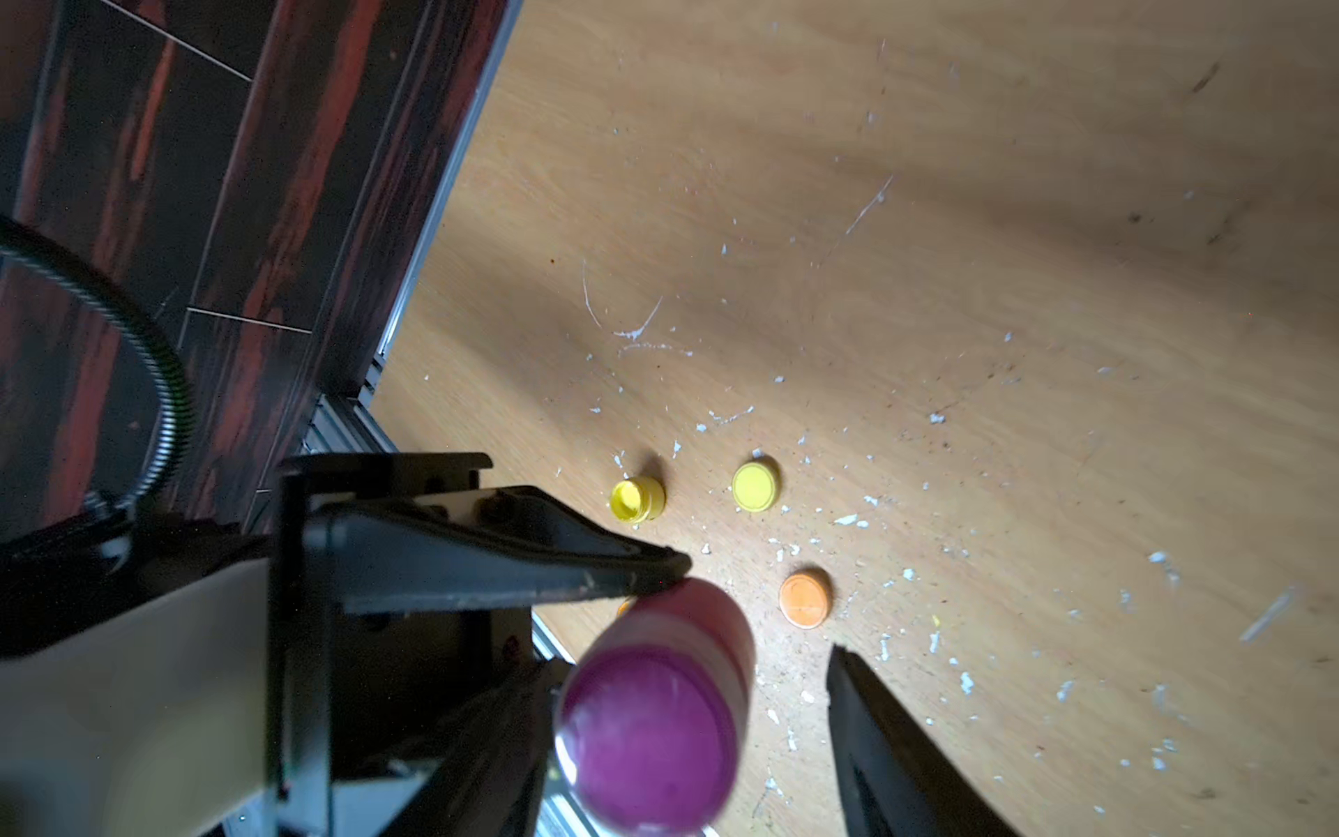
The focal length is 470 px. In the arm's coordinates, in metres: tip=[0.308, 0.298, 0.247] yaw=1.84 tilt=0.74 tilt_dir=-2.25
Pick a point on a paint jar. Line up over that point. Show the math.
Paint jar: pixel (653, 730)
Spot straight below the gripper: (680, 681)
Gap right in the image ≈ 0.004 m
Gap up in the image ≈ 0.001 m
Image right, in the arm's axes = (cos(yaw), sin(yaw)) = (cos(1.84), sin(1.84)) = (-0.266, 0.964)
Image up, in the arm's axes = (-sin(yaw), cos(yaw)) = (-0.964, -0.266)
Move = gap right · image right + gap up · image up = 0.004 · (-0.266, 0.964) + 0.001 · (-0.964, -0.266) = (-0.002, 0.004) m
Target = tip + move = (0.308, 0.298) + (-0.002, 0.004) = (0.306, 0.302) m
Length of the move = √((-0.002)² + 0.004²) = 0.004 m
Already lined up (within 0.02 m)? 0.004 < 0.02, so yes
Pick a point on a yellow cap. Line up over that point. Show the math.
Yellow cap: pixel (754, 486)
Spot straight below the gripper: (680, 681)
Gap right in the image ≈ -0.062 m (measured in the arm's xy plane; from this camera angle, the point appears right of the landing spot)
Gap up in the image ≈ 0.033 m
Image right, in the arm's axes = (cos(yaw), sin(yaw)) = (cos(1.84), sin(1.84)) = (-0.266, 0.964)
Image up, in the arm's axes = (-sin(yaw), cos(yaw)) = (-0.964, -0.266)
Move = gap right · image right + gap up · image up = -0.062 · (-0.266, 0.964) + 0.033 · (-0.964, -0.266) = (-0.015, -0.069) m
Target = tip + move = (0.308, 0.298) + (-0.015, -0.069) = (0.293, 0.229) m
Length of the move = √((-0.015)² + (-0.069)²) = 0.071 m
Already lined up (within 0.02 m)? 0.071 ≥ 0.02, so no
